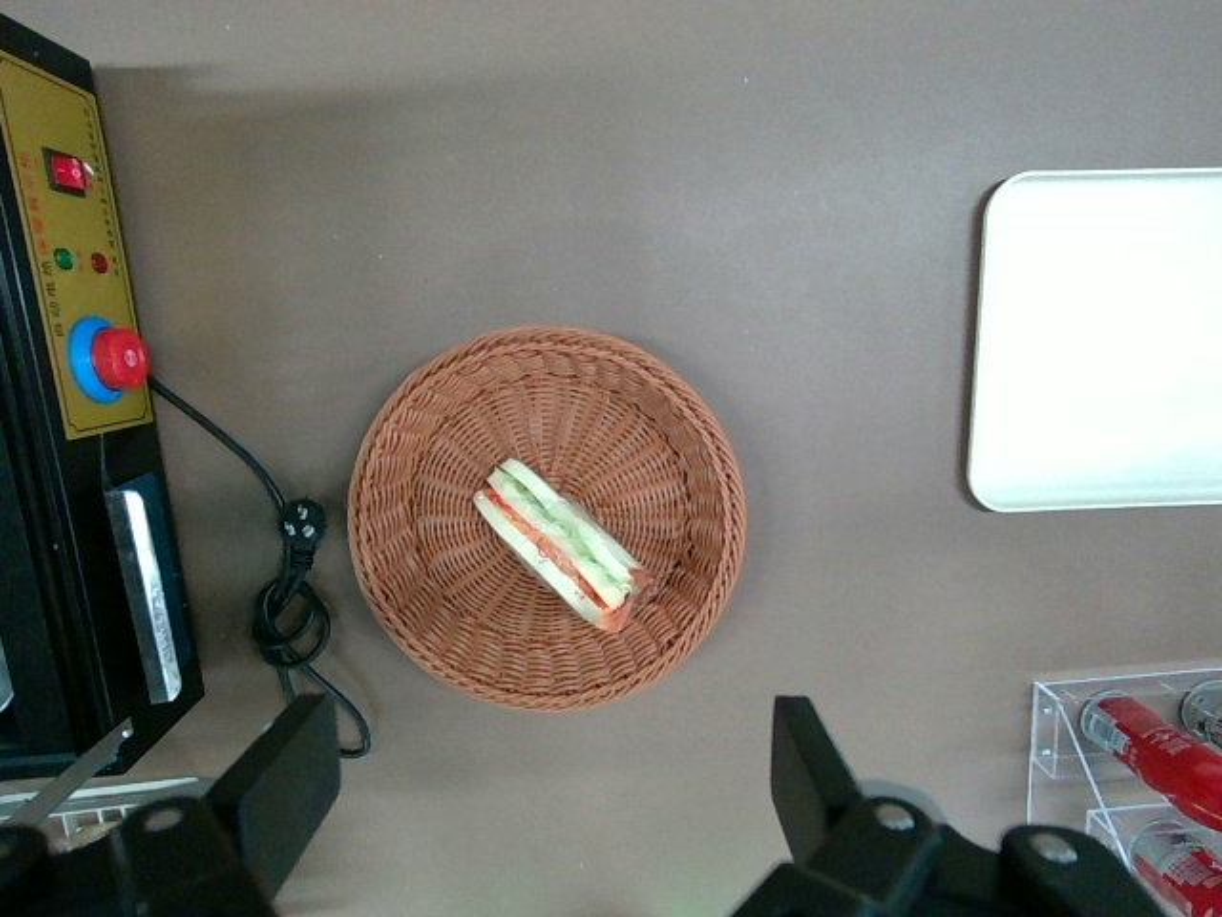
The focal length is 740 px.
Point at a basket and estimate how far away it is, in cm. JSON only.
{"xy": [422, 461], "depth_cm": 57.2}
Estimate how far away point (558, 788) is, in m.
0.649
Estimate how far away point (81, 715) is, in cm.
47.8
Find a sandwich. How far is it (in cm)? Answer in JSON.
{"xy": [558, 545], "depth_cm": 51.1}
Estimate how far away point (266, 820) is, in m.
0.117
